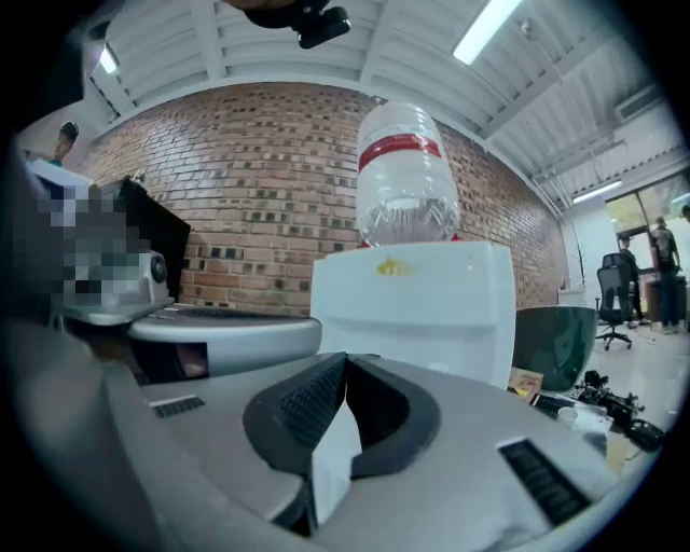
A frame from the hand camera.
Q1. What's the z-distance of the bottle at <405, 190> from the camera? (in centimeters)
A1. The distance from the camera to the bottle at <405, 190> is 26.0 centimeters.

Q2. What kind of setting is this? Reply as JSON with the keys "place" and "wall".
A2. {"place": "indoor workspace", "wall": "brick"}

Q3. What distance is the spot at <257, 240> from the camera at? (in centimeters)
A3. In this image, the depth of the spot at <257, 240> is roughly 63.2 centimeters.

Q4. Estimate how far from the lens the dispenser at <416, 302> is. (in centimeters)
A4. In camera coordinates, the dispenser at <416, 302> has a depth of 18.6 centimeters.

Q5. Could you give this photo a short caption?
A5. Gripper's view of a water cooler

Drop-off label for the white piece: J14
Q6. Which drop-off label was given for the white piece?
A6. J14

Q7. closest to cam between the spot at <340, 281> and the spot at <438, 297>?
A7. Looking at the spot at <340, 281> and the spot at <438, 297>, what sits nearer the lens is the spot at <438, 297>.

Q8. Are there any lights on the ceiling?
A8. Yes, there are.

